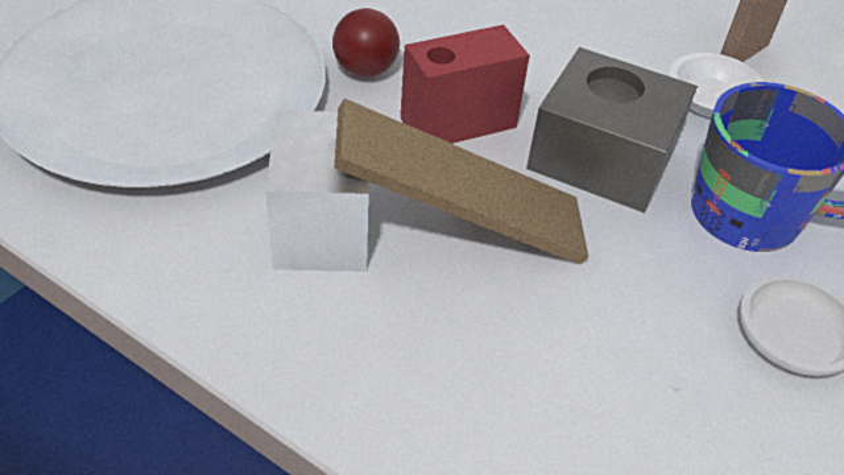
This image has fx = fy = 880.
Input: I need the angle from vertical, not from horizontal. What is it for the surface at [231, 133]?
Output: 90 degrees.
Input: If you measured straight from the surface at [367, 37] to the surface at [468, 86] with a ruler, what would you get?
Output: 7.8 centimeters.
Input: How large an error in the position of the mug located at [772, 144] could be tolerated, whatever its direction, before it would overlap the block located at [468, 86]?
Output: 10.6 centimeters.
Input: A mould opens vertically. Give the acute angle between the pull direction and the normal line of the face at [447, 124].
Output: 90 degrees.
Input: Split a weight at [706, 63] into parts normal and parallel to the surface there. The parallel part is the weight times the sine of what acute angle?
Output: 54 degrees.
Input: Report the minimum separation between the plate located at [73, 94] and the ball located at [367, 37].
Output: 0.7 centimeters.
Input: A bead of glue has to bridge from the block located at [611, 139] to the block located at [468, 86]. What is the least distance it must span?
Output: 1.9 centimeters.
